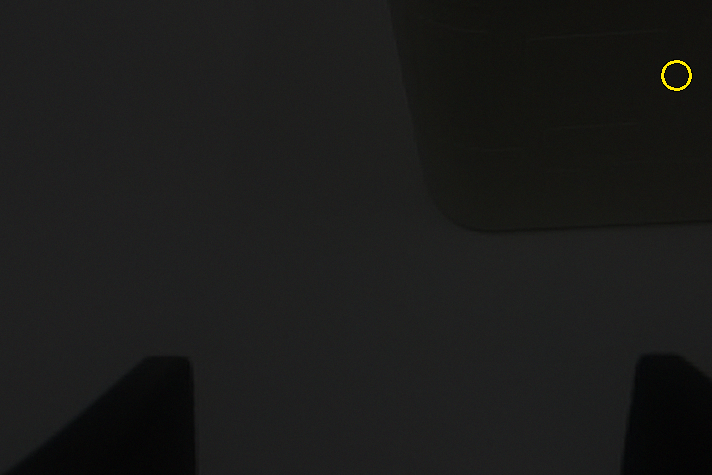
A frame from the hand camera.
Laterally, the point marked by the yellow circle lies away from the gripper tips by 9.6 cm right.
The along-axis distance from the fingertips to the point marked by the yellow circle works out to 21.6 cm.
